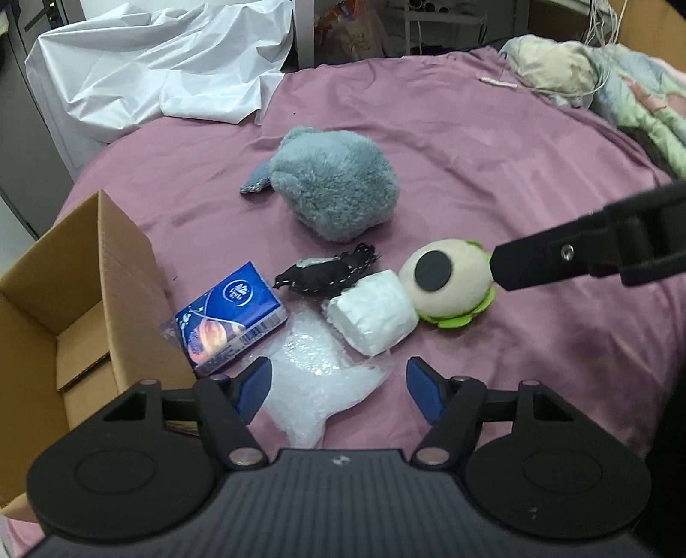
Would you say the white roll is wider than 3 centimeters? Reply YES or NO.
YES.

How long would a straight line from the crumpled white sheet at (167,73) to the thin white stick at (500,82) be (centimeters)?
About 66 centimeters.

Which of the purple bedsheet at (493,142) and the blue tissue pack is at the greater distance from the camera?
The purple bedsheet.

